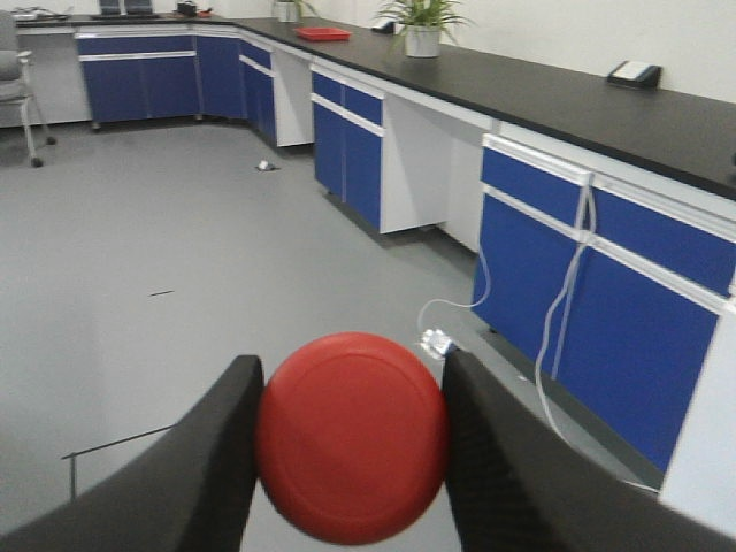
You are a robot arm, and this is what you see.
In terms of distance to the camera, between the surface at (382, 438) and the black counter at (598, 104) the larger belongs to the black counter at (598, 104).
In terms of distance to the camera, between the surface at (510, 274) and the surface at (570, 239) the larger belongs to the surface at (510, 274).
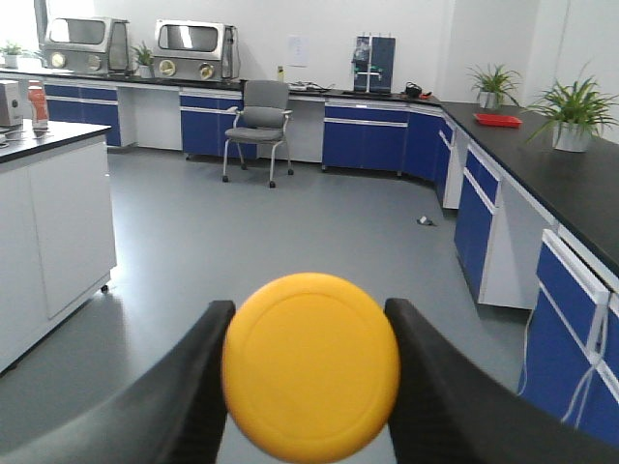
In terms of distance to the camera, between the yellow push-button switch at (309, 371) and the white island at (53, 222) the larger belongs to the white island.
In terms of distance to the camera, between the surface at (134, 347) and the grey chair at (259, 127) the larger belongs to the grey chair at (259, 127).
